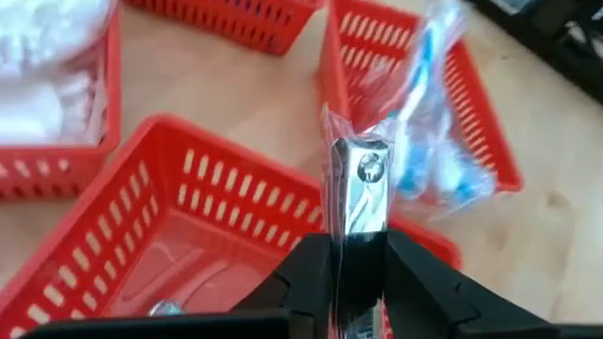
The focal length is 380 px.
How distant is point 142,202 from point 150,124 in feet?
0.12

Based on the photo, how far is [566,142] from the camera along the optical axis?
14.50 inches

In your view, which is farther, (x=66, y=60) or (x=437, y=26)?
(x=437, y=26)

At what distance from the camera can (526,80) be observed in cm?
41.3

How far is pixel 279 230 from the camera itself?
0.653ft

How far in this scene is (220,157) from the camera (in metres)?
0.18

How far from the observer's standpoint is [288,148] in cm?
25.5

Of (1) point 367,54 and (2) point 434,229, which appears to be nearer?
(2) point 434,229

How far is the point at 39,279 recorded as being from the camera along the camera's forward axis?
13.0cm

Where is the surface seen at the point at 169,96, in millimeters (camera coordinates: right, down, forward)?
(-85, -47, 250)

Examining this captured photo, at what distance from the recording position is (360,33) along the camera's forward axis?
0.29 metres

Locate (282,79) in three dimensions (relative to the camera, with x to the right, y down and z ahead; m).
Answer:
(-0.014, -0.068, 0.290)

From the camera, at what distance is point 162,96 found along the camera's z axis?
24.8cm

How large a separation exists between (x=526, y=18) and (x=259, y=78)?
368 mm

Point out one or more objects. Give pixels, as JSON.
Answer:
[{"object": "clear wrapper", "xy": [357, 189]}]

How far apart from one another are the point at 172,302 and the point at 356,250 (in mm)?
125

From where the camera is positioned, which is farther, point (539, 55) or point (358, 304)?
point (539, 55)

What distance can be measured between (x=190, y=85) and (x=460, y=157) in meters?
0.18
